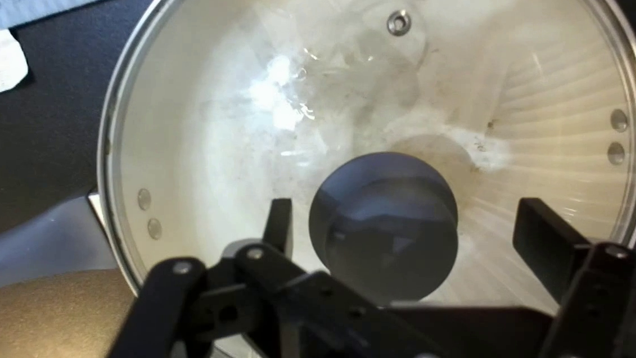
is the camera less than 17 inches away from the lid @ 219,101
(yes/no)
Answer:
Yes
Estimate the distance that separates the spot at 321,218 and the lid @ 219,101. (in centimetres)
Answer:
12.4 centimetres
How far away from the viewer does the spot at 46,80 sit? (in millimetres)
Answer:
258 millimetres
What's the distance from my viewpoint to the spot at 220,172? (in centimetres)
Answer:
27.2 centimetres
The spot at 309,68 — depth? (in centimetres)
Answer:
25.2 centimetres
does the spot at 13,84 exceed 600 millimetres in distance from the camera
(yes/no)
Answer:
No
